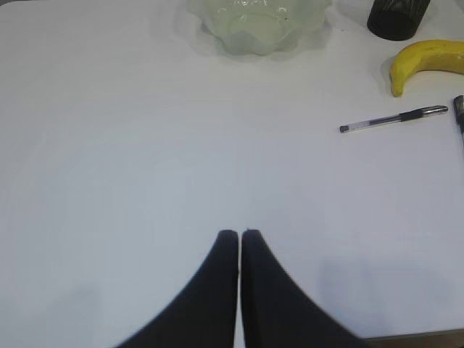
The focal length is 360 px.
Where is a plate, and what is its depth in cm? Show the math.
Position in the image: (257, 24)
Endpoints: (205, 27), (320, 27)
Size in the image = 320 - 205 = 115 px
Physical size ~ 18.2 cm
Distance = focal length * physical size / size in the image = 360 * 18.2 / 115 = 57.0 cm
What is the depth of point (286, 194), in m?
0.39
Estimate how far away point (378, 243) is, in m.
0.36
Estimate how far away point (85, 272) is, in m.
0.34
